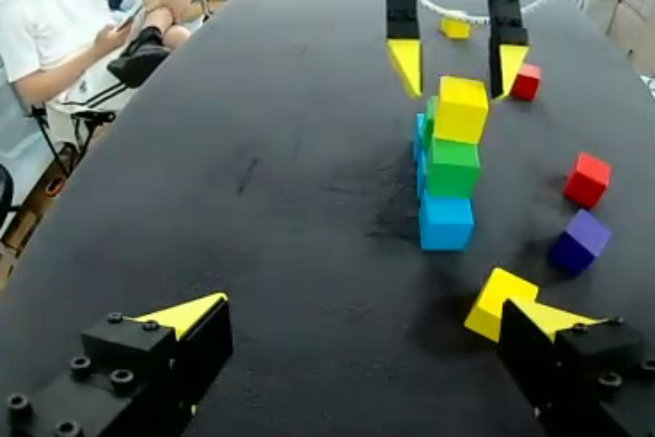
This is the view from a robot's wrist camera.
Edge to edge, the green cube at (455, 160) spans 3.1 cm.
The distance from the camera to the yellow cube at (462, 102) is 21.9 cm.
